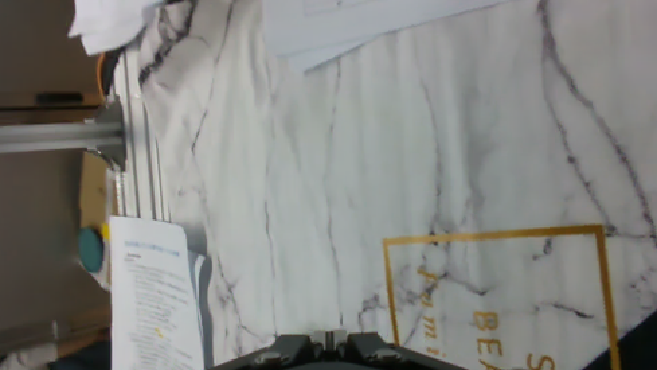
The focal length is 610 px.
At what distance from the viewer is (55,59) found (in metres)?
1.885

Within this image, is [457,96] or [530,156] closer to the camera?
[530,156]

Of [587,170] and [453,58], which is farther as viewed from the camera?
[453,58]

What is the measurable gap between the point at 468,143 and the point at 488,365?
0.511 ft

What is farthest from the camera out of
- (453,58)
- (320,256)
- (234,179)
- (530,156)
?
(234,179)

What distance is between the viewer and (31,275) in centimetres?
197.5

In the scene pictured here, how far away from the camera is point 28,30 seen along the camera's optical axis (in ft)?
6.008

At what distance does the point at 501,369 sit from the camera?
419 mm

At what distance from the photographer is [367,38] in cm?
47.1

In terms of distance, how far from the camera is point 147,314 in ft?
2.585

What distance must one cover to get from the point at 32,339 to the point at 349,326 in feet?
5.969

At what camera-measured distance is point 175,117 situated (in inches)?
27.27

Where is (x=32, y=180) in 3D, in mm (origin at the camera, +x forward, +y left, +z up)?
(1932, 927, 13)

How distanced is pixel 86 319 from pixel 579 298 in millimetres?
2062

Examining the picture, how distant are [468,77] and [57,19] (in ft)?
5.899

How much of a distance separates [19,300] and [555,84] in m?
1.997

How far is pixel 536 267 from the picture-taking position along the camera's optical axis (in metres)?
0.391

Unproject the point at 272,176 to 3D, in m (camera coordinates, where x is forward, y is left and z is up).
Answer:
(0.579, 0.054, 0.008)

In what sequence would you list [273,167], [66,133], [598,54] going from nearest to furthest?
[598,54] → [273,167] → [66,133]

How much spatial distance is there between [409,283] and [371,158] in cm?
10.2

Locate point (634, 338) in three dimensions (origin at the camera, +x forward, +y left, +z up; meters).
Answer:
(0.352, -0.177, -0.089)

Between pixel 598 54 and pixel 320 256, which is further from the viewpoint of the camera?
pixel 320 256

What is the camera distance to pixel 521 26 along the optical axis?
1.242 ft
